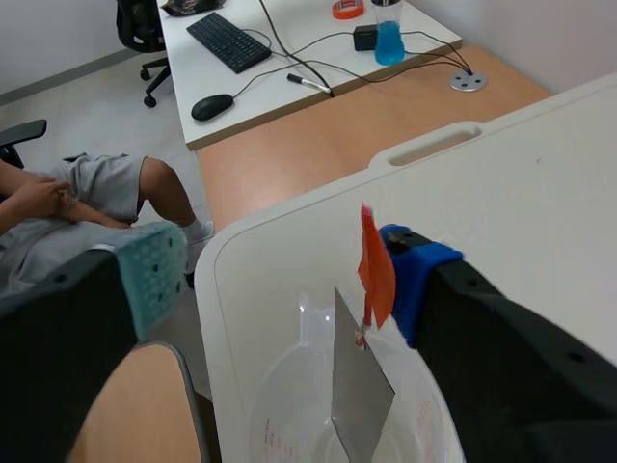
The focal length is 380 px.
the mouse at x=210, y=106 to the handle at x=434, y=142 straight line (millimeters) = 623
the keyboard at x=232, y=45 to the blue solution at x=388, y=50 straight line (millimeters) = 455
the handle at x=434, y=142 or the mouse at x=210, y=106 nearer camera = handle
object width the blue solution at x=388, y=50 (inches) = 2.2
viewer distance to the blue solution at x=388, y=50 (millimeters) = 857
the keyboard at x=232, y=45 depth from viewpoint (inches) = 41.3
